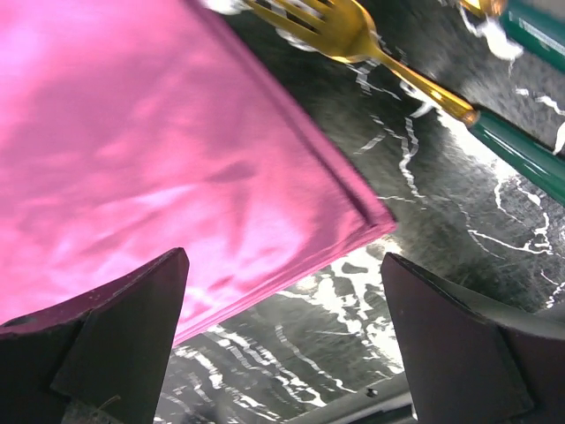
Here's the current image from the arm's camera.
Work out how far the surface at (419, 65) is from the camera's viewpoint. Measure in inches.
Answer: around 6 inches
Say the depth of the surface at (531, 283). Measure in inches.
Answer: around 7 inches
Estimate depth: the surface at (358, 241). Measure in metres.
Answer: around 0.20 metres
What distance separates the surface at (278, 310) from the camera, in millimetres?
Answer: around 249 millimetres
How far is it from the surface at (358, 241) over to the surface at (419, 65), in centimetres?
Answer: around 10 centimetres
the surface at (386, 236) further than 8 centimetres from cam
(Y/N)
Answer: Y
